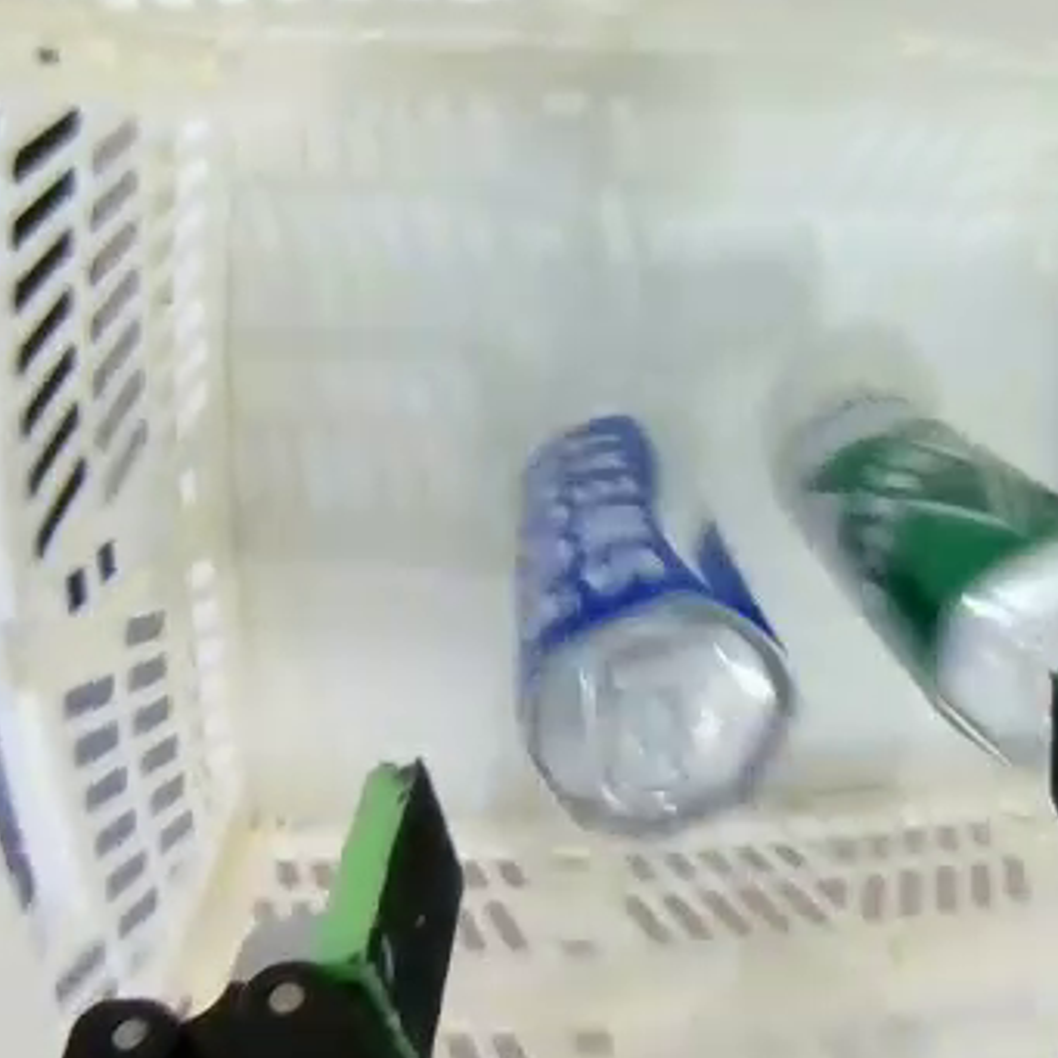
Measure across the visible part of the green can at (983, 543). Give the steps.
True size ≈ 4.8 cm
Endpoints: (886, 641), (1042, 485)
Apparent size = √((1042 - 886)² + (641 - 485)²) = 221 px
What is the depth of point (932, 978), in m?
0.268
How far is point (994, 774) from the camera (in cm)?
36.9
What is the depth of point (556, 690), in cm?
18.8
